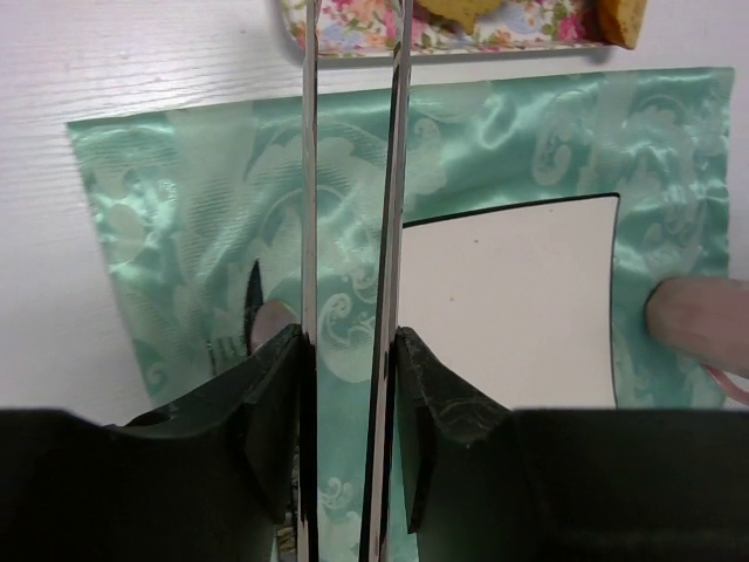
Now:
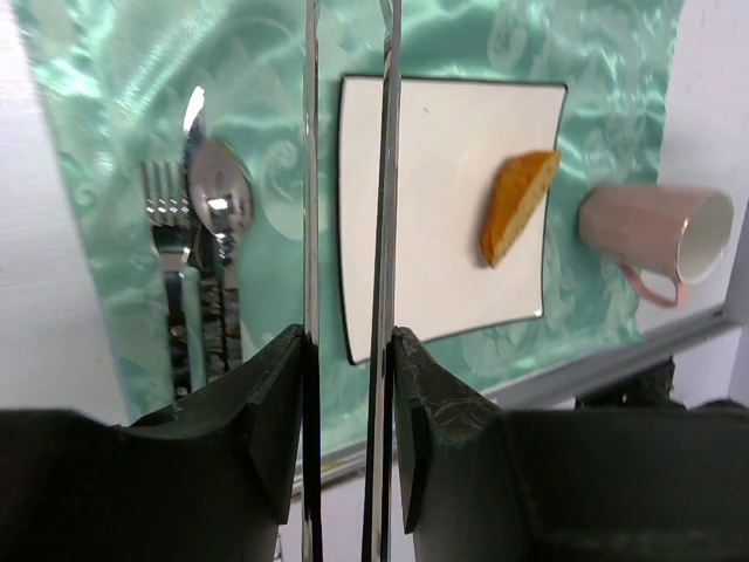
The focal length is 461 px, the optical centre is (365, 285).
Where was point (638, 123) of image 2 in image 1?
[699, 209]
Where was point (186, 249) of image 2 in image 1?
hidden
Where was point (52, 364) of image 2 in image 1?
hidden
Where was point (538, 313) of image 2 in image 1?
hidden
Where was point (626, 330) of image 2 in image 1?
hidden
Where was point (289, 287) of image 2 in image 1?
[351, 428]
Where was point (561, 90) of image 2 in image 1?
[613, 198]
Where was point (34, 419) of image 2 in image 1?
on the gripper
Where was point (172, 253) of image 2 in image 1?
hidden
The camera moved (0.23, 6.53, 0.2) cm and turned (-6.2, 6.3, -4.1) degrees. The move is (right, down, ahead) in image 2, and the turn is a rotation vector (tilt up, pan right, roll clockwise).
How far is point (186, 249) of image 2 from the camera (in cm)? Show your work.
Match in image 1: hidden, so can't triangulate
Estimated depth ≈ 29.8 cm
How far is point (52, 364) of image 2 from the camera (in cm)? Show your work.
Match in image 1: hidden, so can't triangulate
Estimated depth ≈ 28.4 cm
